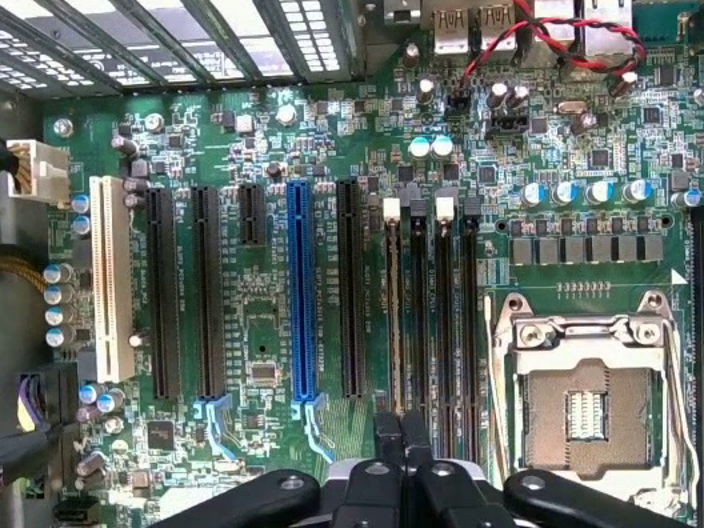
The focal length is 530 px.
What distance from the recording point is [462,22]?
20.3 cm

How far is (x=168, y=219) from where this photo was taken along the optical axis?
0.739 ft

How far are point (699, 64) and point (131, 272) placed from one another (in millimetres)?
253

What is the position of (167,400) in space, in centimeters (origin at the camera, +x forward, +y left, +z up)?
(22.9, 8.1, -6.0)

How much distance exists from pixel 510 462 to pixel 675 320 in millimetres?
89

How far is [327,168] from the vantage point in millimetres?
224

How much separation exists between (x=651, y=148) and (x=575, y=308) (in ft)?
0.237

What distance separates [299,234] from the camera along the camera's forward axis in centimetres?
21.8

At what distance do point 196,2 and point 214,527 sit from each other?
14.2cm

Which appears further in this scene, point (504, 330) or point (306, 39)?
point (504, 330)

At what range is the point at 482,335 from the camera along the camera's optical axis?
0.216 meters

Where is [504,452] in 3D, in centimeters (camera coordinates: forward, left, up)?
(21.4, -6.3, -7.8)

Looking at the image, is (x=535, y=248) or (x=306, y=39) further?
(x=535, y=248)

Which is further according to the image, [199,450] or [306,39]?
[199,450]

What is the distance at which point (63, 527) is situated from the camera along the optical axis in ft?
0.747

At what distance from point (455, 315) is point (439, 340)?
0.012m

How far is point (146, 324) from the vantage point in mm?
230

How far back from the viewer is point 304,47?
0.618ft

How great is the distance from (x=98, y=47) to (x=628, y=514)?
8.21 inches

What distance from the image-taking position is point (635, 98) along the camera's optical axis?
214mm

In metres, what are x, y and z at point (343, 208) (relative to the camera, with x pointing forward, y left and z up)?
(0.216, 0.003, 0.023)
